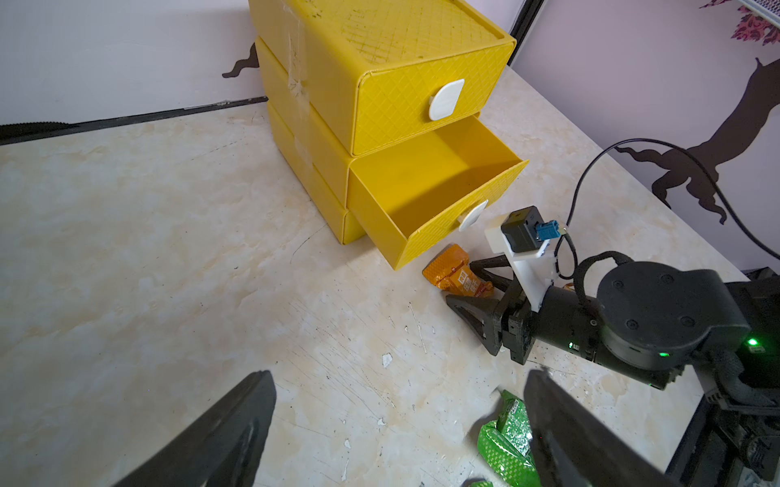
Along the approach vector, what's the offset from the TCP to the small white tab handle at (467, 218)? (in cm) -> The axial distance from the jaws to the small white tab handle at (467, 218) is 20.0 cm.
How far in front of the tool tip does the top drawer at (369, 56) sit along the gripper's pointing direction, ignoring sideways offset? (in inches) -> Ignoring sideways offset, the top drawer at (369, 56) is ahead of the fingertips along the tool axis by 6.6 in.
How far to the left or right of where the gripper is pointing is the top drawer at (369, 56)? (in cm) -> The side offset from the fingertips to the top drawer at (369, 56) works out to 1.7 cm left.
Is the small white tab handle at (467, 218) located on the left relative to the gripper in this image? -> No.
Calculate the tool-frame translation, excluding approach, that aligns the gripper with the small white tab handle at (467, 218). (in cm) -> Aligning the claw with the small white tab handle at (467, 218) in the gripper's frame takes 7.8 cm right and 2.9 cm down.
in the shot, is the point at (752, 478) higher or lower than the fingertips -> In the shot, the point at (752, 478) appears lower than the fingertips.
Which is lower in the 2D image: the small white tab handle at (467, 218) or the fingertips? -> In the 2D image, the fingertips appear lower than the small white tab handle at (467, 218).
